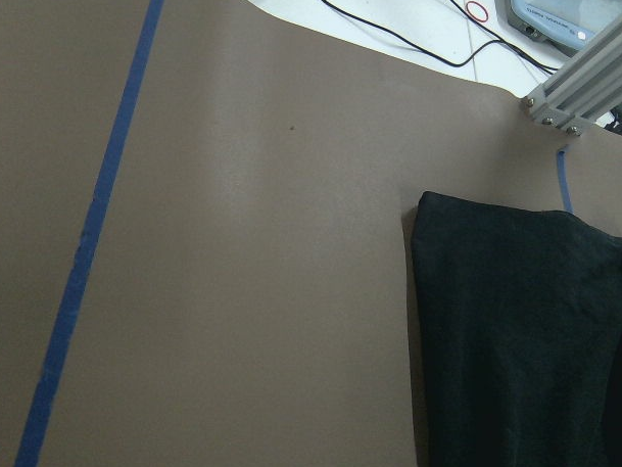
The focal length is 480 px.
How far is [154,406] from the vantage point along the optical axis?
0.857 feet

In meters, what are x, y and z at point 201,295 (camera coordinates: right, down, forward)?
(-0.068, 0.039, 0.296)

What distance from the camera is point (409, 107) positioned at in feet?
1.421

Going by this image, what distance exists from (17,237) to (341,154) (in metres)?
0.232

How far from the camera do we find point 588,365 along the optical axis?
0.378m

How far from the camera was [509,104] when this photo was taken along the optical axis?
0.483 m

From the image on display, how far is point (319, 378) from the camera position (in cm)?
30.0

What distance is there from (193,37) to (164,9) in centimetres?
3.3

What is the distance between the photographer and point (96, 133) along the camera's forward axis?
31.7cm

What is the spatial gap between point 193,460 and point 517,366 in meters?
0.239

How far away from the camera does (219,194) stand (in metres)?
0.330

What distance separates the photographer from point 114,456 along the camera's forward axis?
0.245 meters

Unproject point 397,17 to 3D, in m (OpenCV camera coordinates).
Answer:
(0.120, -0.297, 0.656)

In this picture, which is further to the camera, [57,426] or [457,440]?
[457,440]

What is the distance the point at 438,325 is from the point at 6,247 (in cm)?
28.1

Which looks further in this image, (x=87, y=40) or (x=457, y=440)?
(x=87, y=40)

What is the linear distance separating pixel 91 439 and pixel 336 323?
0.158 metres

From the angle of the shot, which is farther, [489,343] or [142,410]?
[489,343]

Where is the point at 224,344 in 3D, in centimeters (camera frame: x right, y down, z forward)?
(-5.3, 6.8, 28.8)

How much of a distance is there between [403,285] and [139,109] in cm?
22.8

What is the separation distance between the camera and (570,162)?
18.95 inches

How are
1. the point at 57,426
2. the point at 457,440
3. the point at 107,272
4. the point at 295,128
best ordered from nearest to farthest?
1. the point at 57,426
2. the point at 107,272
3. the point at 457,440
4. the point at 295,128

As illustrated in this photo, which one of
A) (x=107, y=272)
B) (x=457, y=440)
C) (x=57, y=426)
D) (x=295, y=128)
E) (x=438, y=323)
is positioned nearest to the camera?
(x=57, y=426)
